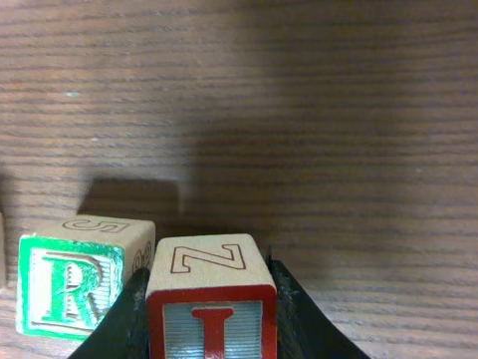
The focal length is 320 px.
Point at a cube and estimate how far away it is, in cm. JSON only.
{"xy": [82, 255], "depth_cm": 8.4}
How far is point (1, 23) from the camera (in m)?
0.114
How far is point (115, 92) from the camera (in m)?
0.111
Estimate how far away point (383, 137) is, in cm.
10.2
